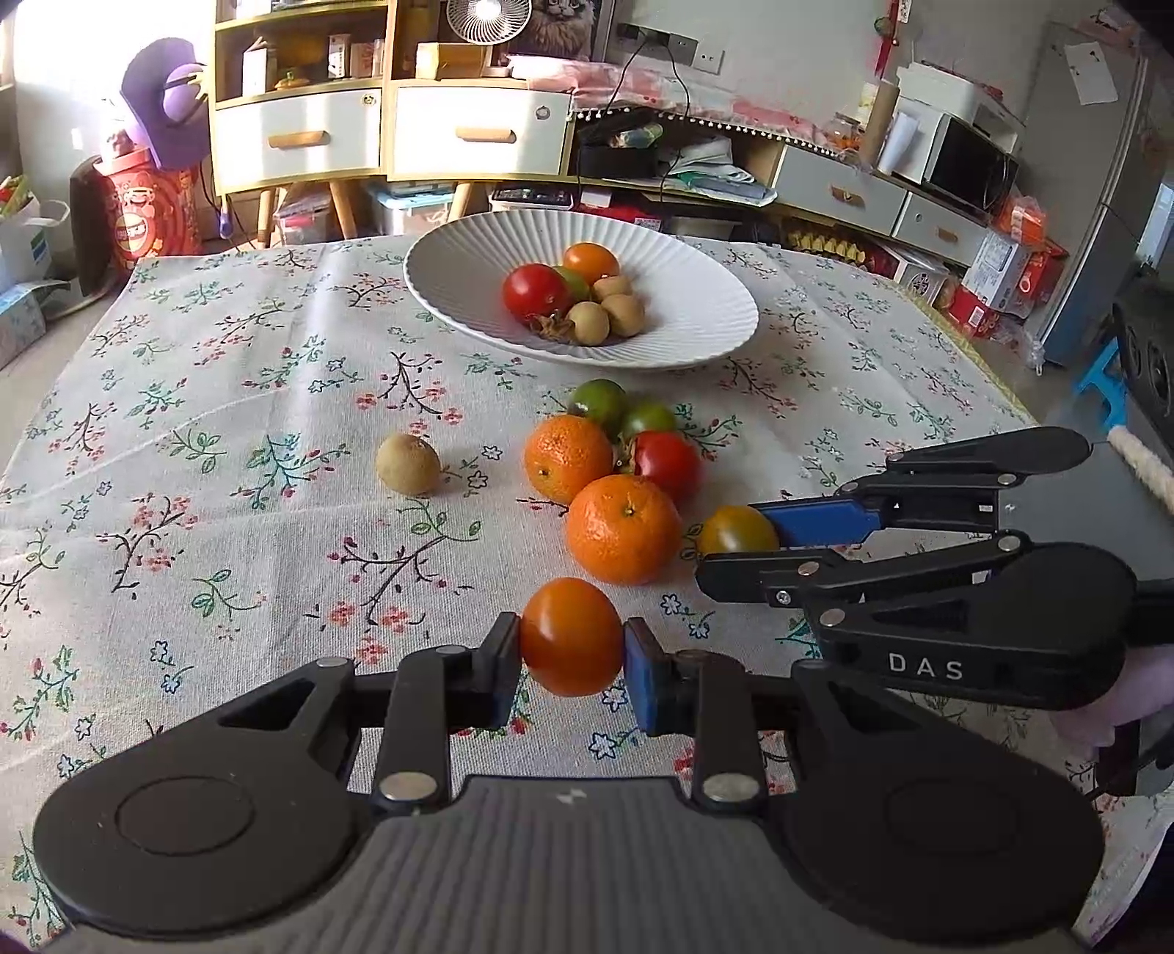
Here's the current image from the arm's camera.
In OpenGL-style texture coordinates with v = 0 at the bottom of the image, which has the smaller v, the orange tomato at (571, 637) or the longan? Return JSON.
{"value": "the orange tomato"}
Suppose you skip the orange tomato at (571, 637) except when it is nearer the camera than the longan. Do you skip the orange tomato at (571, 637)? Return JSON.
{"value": "no"}
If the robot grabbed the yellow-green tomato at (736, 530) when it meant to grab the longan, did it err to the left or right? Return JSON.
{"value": "right"}
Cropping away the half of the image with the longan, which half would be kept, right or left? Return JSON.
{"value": "right"}
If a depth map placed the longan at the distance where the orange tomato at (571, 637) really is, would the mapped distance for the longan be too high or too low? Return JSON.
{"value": "too low"}
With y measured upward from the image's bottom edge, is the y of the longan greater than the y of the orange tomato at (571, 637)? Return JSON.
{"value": "yes"}
